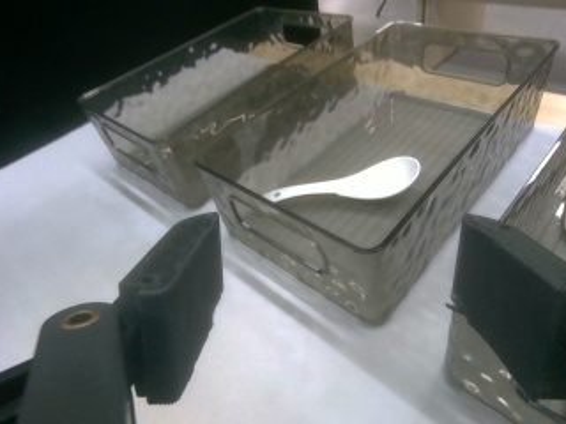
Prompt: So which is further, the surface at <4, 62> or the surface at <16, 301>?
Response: surface at <4, 62>

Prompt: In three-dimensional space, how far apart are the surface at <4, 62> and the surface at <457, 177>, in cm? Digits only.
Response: 55.5

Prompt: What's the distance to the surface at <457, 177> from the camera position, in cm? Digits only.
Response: 22.7

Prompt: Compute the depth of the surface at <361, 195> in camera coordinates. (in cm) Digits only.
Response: 29.9

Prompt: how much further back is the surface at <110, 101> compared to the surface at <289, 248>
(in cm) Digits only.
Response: 13.7

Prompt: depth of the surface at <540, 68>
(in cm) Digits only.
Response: 27.1

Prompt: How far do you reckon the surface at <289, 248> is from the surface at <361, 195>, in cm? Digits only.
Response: 7.6

